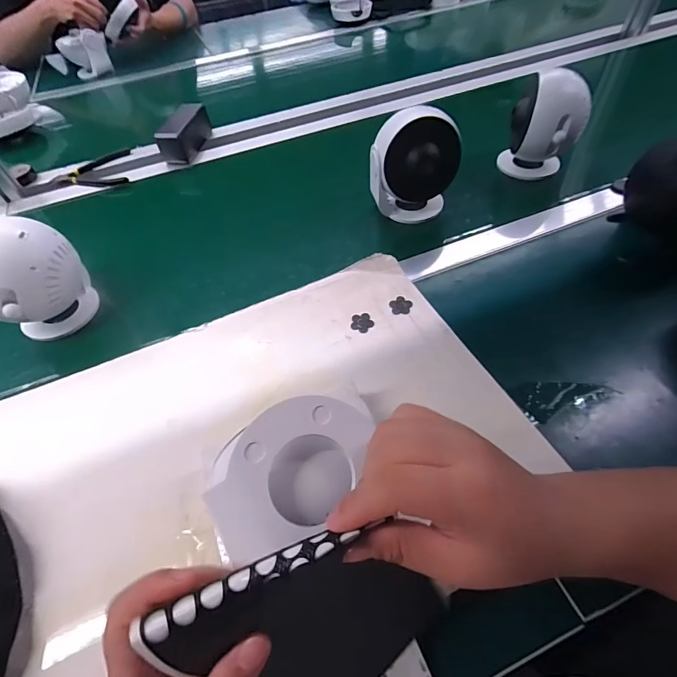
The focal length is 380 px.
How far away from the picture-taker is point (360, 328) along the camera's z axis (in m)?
0.443

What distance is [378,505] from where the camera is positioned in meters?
0.162

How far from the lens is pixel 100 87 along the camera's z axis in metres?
1.047

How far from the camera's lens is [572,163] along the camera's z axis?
120.0cm

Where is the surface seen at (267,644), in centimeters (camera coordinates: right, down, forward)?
(-3.3, 14.2, 17.8)

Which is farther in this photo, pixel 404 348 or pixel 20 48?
pixel 20 48

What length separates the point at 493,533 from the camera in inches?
6.19

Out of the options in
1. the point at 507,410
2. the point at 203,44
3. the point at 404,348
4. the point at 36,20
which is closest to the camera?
the point at 507,410

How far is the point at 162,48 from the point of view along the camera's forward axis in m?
1.189

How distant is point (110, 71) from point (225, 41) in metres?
0.520

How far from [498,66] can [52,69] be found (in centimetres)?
132.4

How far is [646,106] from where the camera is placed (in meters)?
1.200

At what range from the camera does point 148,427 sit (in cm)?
38.1

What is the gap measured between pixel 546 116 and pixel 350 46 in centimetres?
95.1

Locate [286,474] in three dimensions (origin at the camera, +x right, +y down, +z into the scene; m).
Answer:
(-0.030, 0.080, 0.224)

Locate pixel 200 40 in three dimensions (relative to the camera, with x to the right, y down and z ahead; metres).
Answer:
(-0.472, -1.017, 1.311)

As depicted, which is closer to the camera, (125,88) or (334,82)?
(125,88)

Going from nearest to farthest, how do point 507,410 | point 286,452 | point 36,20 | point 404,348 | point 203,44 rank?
point 286,452
point 507,410
point 404,348
point 36,20
point 203,44

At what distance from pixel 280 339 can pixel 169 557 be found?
0.748ft

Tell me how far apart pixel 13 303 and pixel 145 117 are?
1.018 meters

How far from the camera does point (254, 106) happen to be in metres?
1.450

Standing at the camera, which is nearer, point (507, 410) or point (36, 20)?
point (507, 410)

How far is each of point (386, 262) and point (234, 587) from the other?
0.401 m
